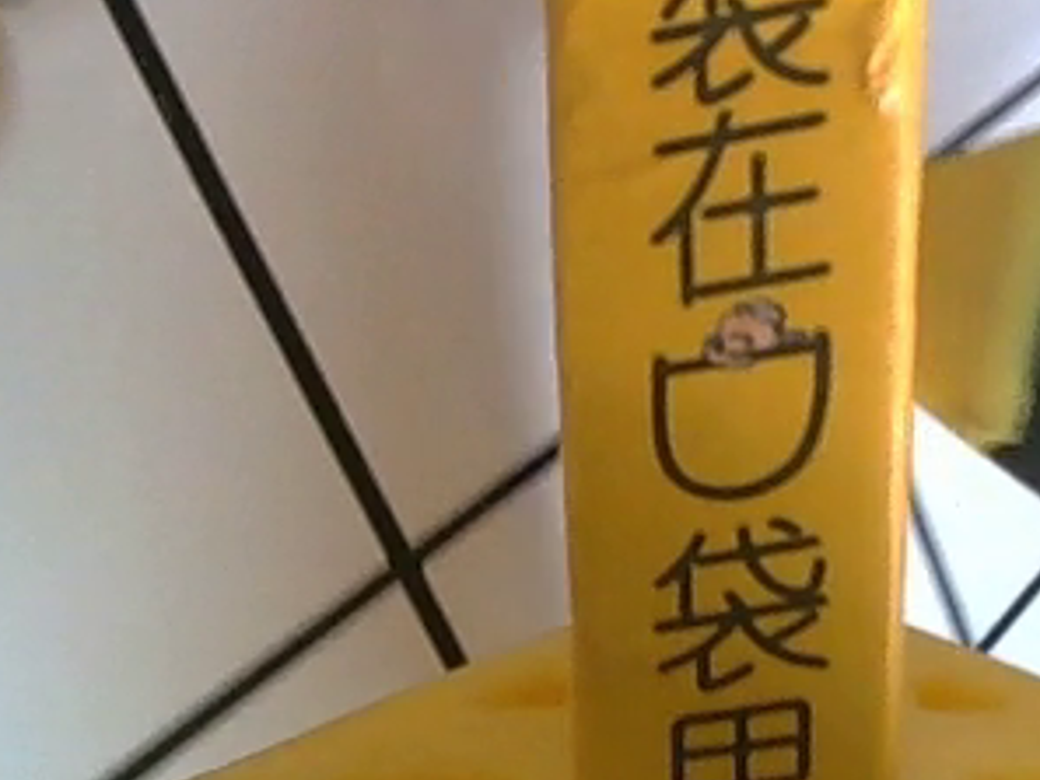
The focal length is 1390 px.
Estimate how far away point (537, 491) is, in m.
0.225
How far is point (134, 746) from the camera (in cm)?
18.2
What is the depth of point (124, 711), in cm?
18.1
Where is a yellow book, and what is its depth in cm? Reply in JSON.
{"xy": [733, 40], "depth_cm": 4.9}
